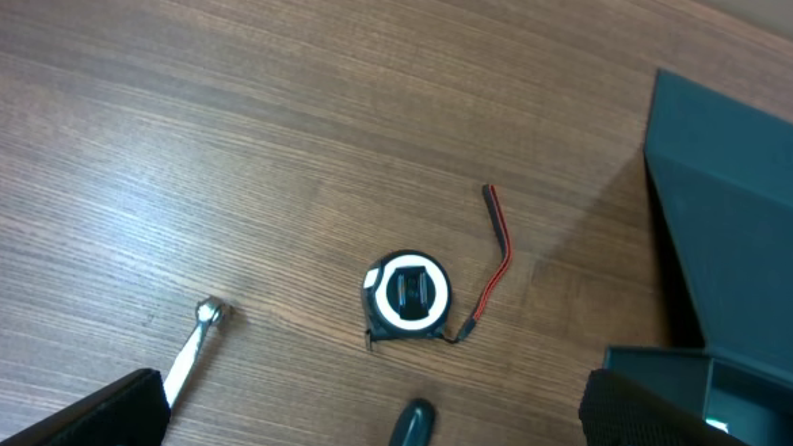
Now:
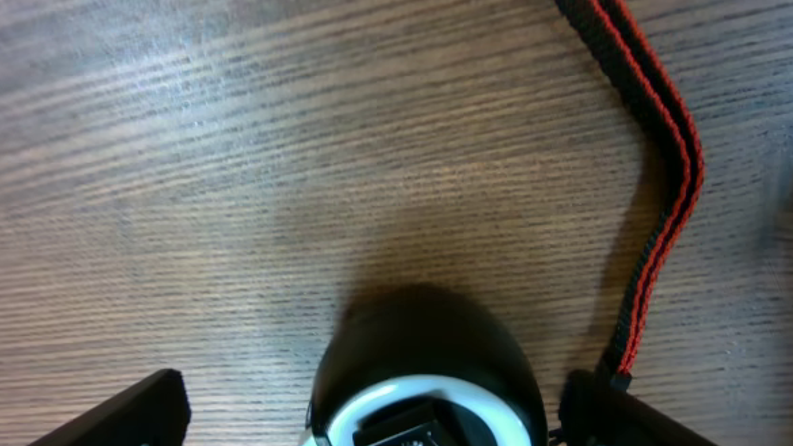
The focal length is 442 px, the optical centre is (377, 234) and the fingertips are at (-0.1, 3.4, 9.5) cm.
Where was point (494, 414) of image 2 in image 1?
[439, 277]
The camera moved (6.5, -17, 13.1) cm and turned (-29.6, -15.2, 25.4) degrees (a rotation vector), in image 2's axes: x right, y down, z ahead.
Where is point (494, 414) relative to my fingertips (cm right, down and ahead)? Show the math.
Same point in image 1: (439, 277)
Lens distortion: small
With the camera's turn undone = (439, 277) rotated by (29.6, 15.2, -25.4) degrees = (537, -32)
Parallax in y = -32 - 414 = -446 px
Pixels from centre = -32 - 234 = -266 px
Depth = (focal length * move down - pixels from centre * move ahead) / parallax = (442 * (-17) - (-266) * 13.1) / (-446) = (-7514 - (-3484.6)) / (-446) = -4029.4 / (-446) = 9.0 cm
Right of the camera = (x - centre x) * depth / focal length = (494 - 377) * 9.0 / 442 = 2.4 cm
Down from the camera = (y - centre y) * depth / focal length = (414 - 234) * 9.0 / 442 = 3.7 cm
Offset = (right, down, depth) - fingertips = (2.4, 3.7, 9.0) - (-0.1, 3.4, 9.5) = (2.5, 0.3, -0.5) cm
If I closed now, would that point be between the fingertips? maybe
